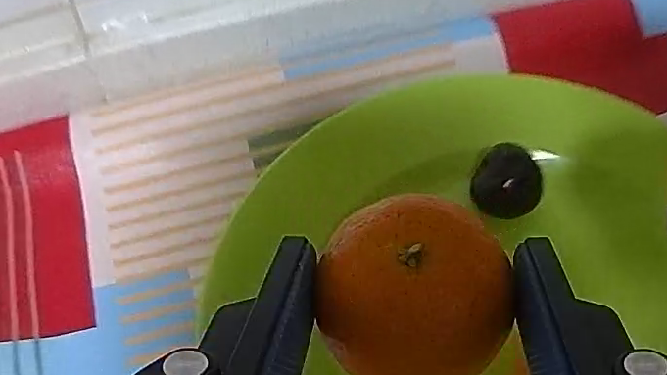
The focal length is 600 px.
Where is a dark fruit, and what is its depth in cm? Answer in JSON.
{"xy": [505, 188], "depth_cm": 21.6}
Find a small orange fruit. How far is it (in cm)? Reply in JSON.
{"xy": [412, 276], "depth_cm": 10.1}
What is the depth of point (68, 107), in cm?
23.6
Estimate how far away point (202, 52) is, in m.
0.250
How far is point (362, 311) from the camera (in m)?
0.100
